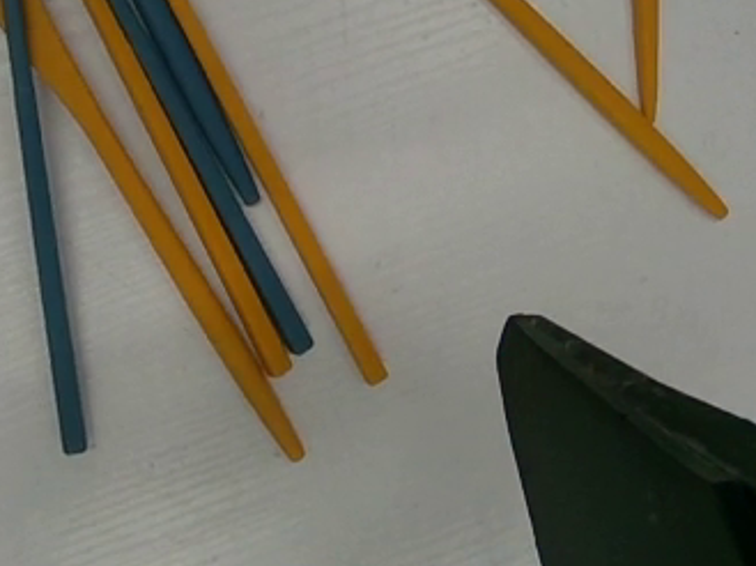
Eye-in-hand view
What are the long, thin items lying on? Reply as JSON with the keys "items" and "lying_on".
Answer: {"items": "long, thin items", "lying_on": "a pale, whitish surface"}
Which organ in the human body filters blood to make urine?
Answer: The kidney
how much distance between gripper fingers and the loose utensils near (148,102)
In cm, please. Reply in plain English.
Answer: The separation between the fingertips and the loose utensils near (148,102) measures 11.2 cm.
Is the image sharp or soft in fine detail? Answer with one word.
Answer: Soft
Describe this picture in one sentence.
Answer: Several slim yellow-orange and blue utensil handles or sticks lie on a pale surface, with a dark gripper finger reaching in from the lower right.
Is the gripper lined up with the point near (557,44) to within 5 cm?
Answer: No
